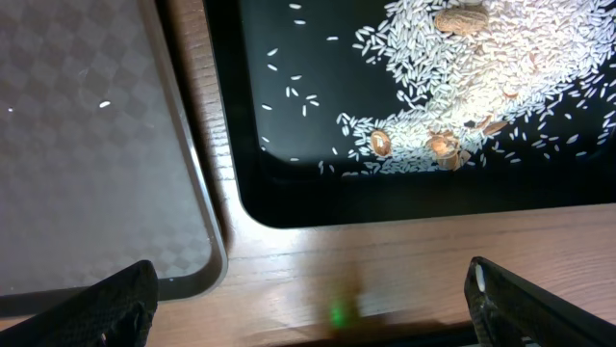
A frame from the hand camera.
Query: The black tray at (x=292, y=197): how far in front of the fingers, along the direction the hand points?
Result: 11.8 cm.
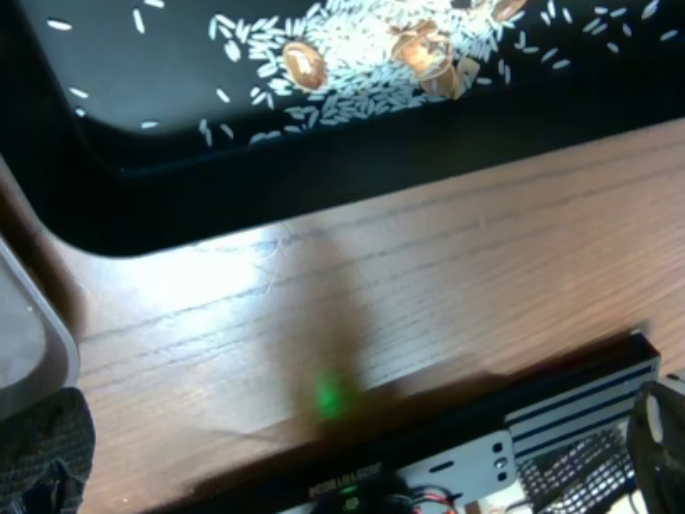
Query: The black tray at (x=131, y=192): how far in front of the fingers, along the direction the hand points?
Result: 11.5 cm.
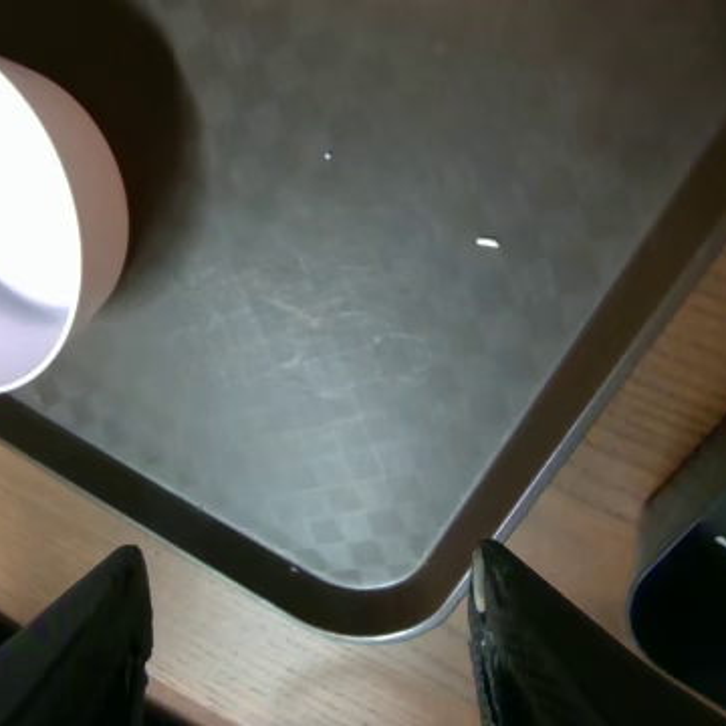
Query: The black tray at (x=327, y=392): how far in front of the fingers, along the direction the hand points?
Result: 14.0 cm.
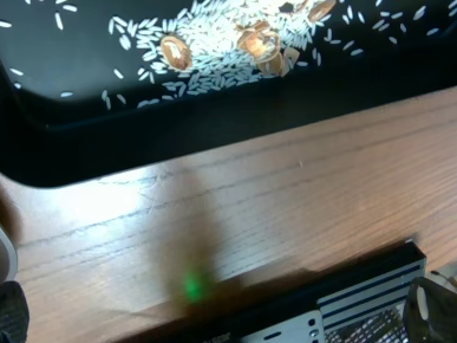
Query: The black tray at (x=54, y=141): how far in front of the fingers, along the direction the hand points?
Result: 11.6 cm.
